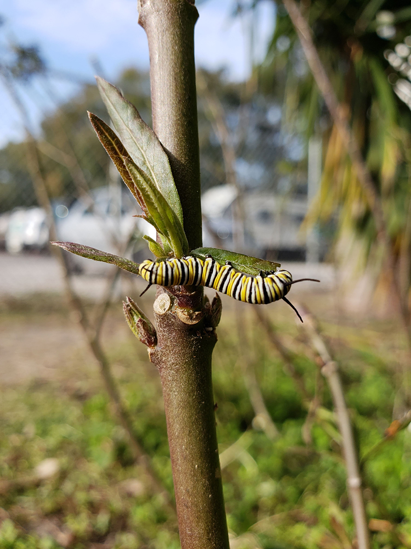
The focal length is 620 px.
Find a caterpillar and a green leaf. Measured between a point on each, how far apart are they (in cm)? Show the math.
Caterpillar: at (221, 279), depth ≈ 17.5 cm
Green leaf: at (141, 144), depth ≈ 16.6 cm
Offset across the image ≈ 4.2 cm
Depth offset = 17.5 - 16.6 = 0.9 cm
Total distance = sqrt(offset across the image^2 + depth offset^2) = sqrt(4.2^2 + 0.9^2) = 4.3 cm
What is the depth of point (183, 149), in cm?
16.6
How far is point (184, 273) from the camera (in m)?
0.16
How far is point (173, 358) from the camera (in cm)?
16.4
